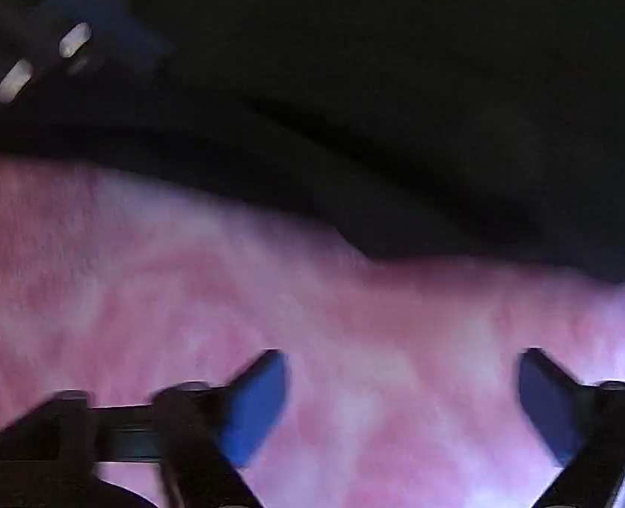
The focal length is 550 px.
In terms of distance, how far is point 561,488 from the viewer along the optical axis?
0.203ft

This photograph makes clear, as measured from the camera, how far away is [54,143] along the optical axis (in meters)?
0.252

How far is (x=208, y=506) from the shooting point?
0.212 feet

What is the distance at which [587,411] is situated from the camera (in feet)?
0.274

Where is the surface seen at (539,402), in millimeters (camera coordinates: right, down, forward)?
(43, 29, 99)

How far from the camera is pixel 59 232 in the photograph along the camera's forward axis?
23.6 cm

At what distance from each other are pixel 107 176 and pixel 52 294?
0.193 feet

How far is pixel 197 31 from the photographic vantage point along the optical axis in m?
0.284

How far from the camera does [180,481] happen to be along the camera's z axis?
0.071m

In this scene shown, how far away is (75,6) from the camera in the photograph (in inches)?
6.56

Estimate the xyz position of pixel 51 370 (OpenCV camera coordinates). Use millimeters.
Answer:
(-108, 48, 210)

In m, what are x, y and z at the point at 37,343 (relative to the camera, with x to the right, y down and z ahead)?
(-0.117, 0.038, 0.216)

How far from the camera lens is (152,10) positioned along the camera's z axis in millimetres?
299
